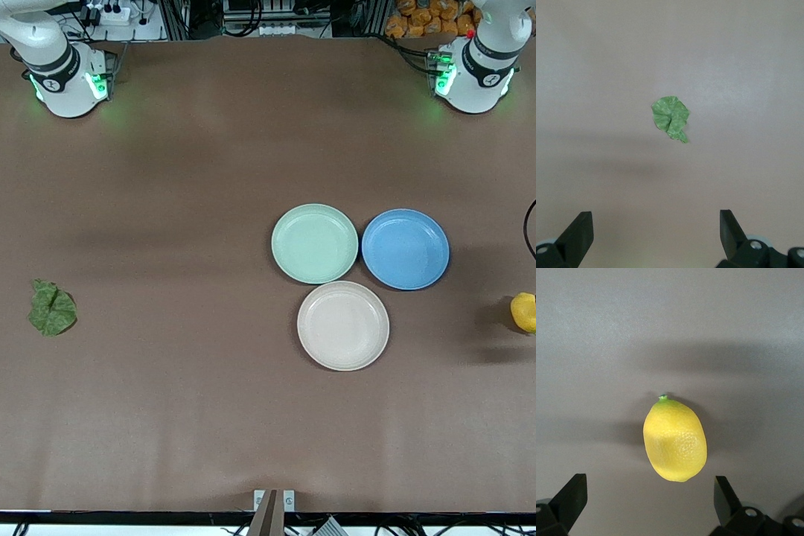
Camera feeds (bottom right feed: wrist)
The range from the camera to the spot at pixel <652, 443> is 21.0 centimeters.
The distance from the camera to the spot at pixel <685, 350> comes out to 23.6 centimeters.
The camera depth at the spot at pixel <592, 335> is 23.0 centimeters.
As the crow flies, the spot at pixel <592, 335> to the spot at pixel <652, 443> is 13.1 centimeters.
